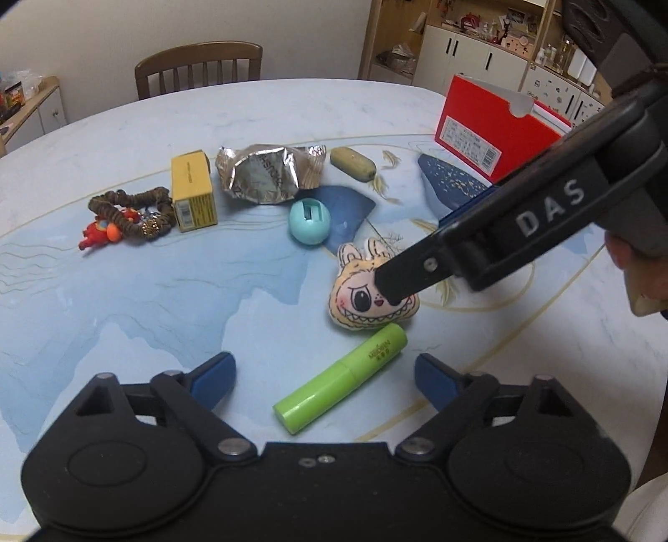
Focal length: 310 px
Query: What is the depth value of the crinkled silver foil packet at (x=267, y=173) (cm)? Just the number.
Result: 22.9
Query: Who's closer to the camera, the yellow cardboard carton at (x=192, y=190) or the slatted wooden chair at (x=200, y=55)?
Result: yellow cardboard carton
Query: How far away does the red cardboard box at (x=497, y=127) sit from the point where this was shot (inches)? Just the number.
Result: 12.0
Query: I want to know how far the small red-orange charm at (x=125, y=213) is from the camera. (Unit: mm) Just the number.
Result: 209
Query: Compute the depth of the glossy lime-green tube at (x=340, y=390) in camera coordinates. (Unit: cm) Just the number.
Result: 14.6
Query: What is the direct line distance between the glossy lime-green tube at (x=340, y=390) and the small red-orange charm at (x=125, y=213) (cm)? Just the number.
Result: 21.1
